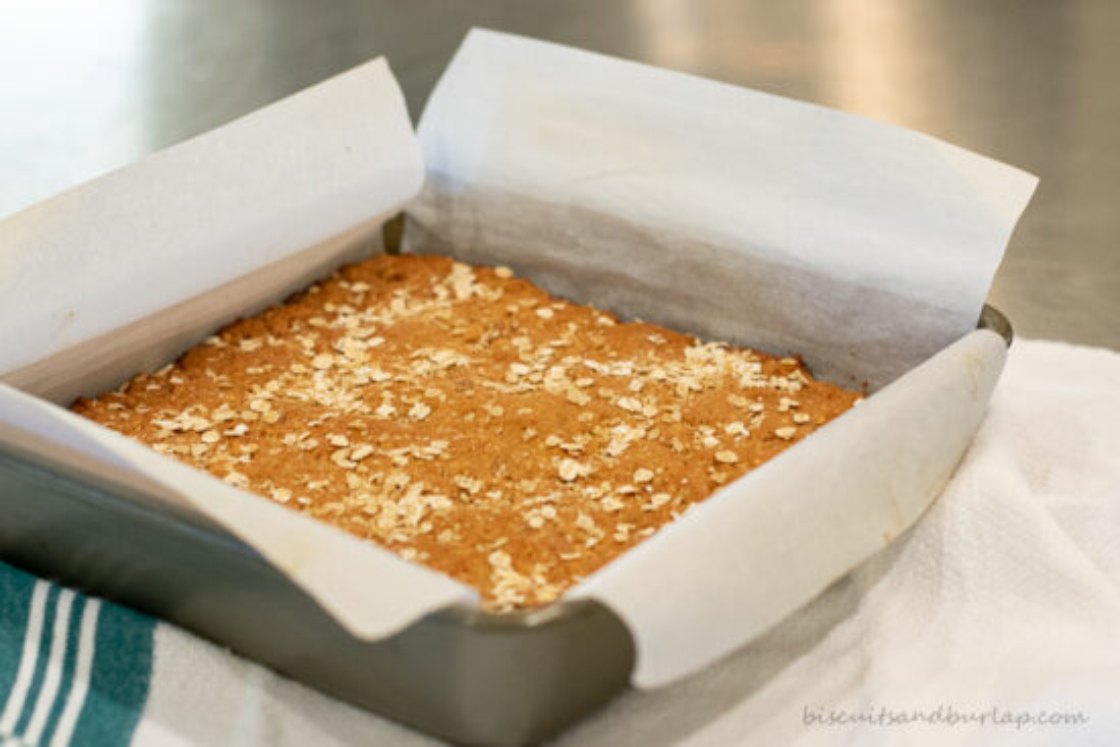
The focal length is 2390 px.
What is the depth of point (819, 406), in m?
0.875
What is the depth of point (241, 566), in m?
0.724
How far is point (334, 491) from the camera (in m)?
0.813
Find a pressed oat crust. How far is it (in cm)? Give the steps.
Position in the image: (471, 422)
Edges: (80, 404), (844, 410)
Size in the image = √((844 - 80)² + (410 - 404)²) = 764 px
True size ≈ 27.5 cm
Depth = focal length · true size / size in the image = 2390 · 27.5 / 764 = 86.0 cm
